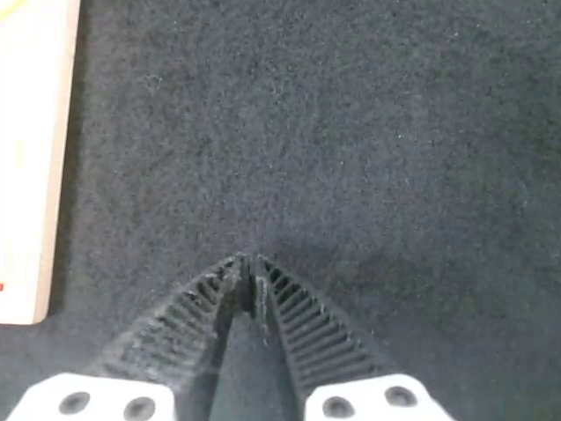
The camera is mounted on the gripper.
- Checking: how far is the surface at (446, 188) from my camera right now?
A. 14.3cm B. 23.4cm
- A. 14.3cm
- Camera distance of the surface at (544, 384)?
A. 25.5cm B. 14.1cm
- B. 14.1cm
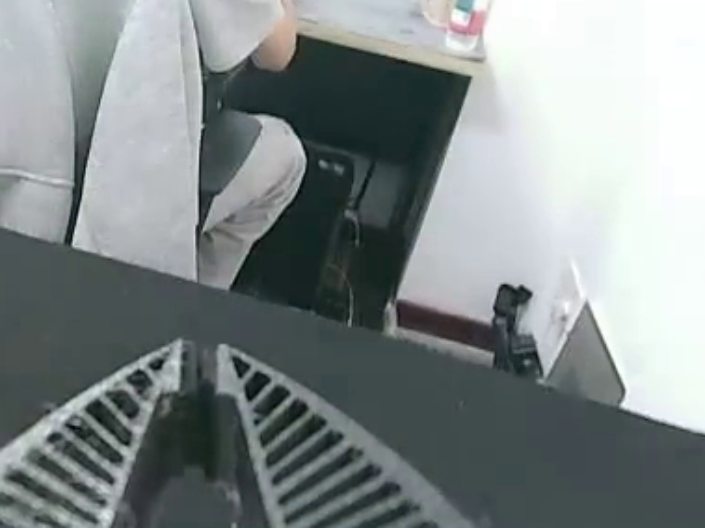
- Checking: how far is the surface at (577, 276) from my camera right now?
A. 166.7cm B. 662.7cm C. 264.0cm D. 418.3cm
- A. 166.7cm
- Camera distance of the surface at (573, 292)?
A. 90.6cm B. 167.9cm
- B. 167.9cm
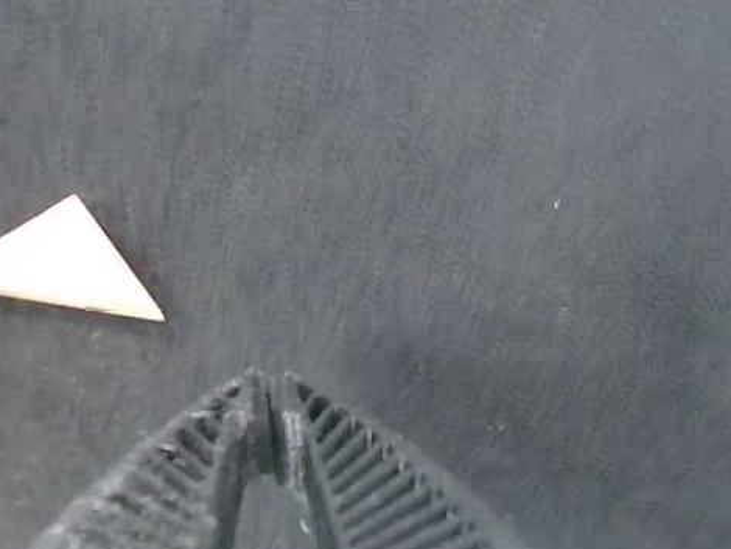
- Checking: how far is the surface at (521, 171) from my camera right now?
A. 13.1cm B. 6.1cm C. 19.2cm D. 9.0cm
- C. 19.2cm
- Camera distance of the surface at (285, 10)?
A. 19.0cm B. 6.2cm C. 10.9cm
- A. 19.0cm
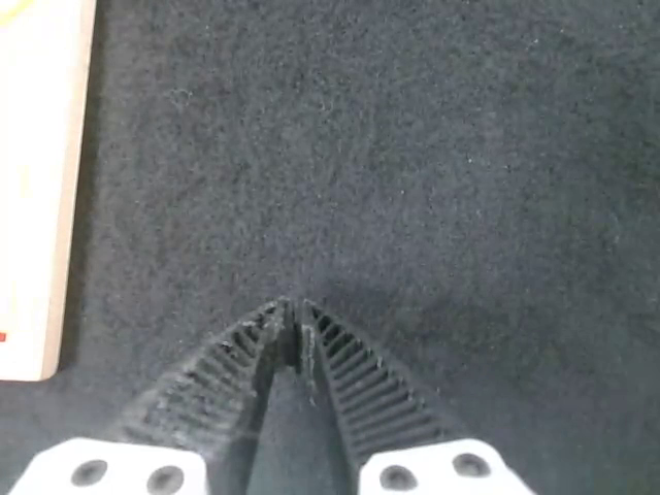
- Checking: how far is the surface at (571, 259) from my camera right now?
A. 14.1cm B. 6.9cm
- A. 14.1cm
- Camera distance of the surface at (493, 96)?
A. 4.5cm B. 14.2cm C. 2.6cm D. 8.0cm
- B. 14.2cm
